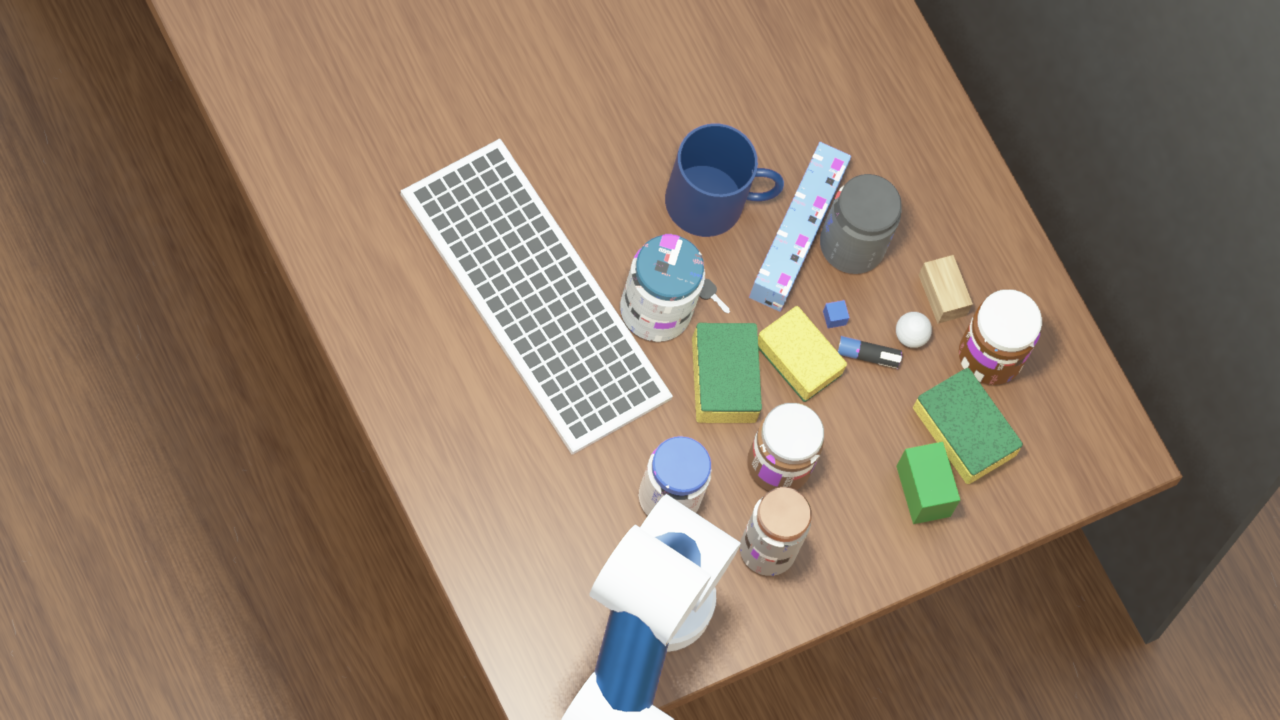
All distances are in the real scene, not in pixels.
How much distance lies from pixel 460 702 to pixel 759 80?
0.979m

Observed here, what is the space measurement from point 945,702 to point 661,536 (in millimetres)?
1138

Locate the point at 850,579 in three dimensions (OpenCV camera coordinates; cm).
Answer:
(22.9, 23.8, 424.2)

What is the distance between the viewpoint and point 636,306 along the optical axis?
4.257m

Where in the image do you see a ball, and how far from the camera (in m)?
(913, 329), 4.323 m

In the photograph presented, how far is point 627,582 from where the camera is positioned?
390.6 centimetres

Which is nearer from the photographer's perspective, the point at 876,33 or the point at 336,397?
the point at 876,33

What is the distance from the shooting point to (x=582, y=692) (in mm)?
3934

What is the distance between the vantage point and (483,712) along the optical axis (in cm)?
496.4

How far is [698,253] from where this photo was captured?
422.8 cm

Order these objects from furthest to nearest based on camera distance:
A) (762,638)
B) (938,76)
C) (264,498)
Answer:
(264,498)
(938,76)
(762,638)

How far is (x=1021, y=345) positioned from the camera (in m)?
4.254

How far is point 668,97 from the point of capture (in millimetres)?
4436

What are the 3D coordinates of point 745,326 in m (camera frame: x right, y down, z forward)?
(0.116, -0.037, 4.296)

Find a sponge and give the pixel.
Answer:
[726, 373]

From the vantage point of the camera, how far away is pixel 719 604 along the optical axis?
4.212 metres

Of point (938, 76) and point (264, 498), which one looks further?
point (264, 498)

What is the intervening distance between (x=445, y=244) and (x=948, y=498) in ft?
2.038

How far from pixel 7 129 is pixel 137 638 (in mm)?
731
